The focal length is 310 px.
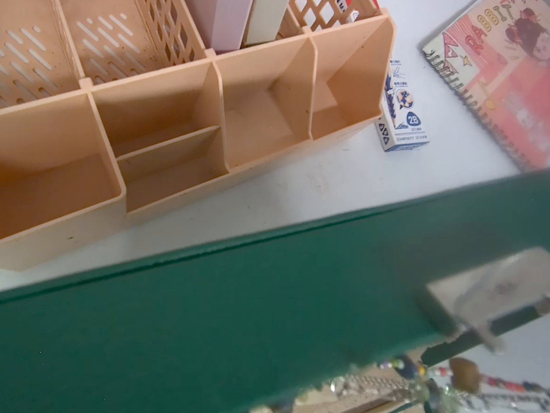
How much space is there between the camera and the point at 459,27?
1.516 feet

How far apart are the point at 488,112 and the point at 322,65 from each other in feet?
0.83

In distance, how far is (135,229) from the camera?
23.4 centimetres

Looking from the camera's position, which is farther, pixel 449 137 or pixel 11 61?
pixel 449 137

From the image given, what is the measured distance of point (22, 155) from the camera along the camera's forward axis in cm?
17.2

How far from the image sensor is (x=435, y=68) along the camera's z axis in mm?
431

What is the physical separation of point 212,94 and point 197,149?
0.143 feet

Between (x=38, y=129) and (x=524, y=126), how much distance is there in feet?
1.73

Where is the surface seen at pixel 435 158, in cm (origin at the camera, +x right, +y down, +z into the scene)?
(16.7, -5.0, 38.8)

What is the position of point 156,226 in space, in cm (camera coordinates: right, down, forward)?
(-9.6, 1.5, 24.1)

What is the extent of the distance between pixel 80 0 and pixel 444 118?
41.0 cm

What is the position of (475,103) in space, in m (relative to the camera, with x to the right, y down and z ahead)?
(0.229, -0.116, 0.430)

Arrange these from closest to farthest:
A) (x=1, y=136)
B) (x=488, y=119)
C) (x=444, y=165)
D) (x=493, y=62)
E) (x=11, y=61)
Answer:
(x=1, y=136), (x=11, y=61), (x=444, y=165), (x=488, y=119), (x=493, y=62)

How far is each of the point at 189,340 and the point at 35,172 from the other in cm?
21.8

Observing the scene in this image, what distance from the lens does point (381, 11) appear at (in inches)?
10.44

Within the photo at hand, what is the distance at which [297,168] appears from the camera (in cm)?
31.1

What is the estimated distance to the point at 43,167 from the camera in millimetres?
200

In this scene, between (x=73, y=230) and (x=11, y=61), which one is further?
(x=11, y=61)

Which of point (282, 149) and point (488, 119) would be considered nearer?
point (282, 149)

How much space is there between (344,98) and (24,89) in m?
0.29

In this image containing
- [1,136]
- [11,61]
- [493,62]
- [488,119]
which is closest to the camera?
[1,136]

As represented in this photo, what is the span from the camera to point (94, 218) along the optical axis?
16.1 cm

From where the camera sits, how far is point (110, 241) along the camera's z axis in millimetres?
224
